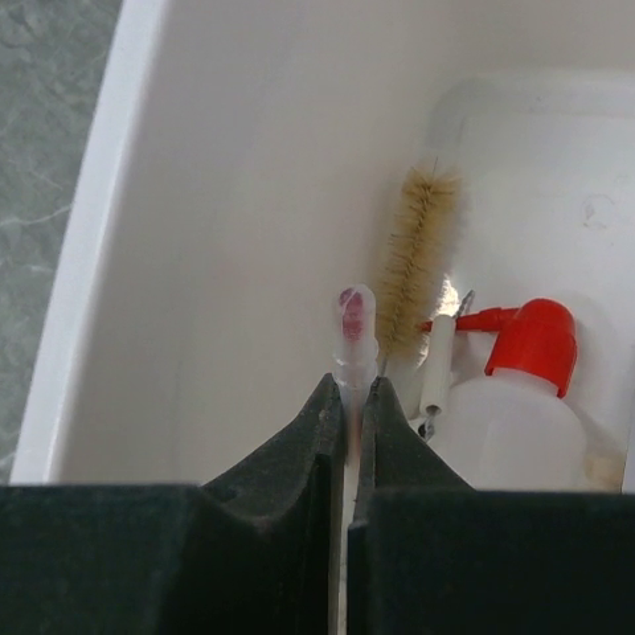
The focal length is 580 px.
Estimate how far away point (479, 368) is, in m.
0.268
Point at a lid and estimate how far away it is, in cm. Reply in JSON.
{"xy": [536, 343], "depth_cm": 23.4}
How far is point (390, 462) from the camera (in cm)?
8.7
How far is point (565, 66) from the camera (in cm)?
27.1
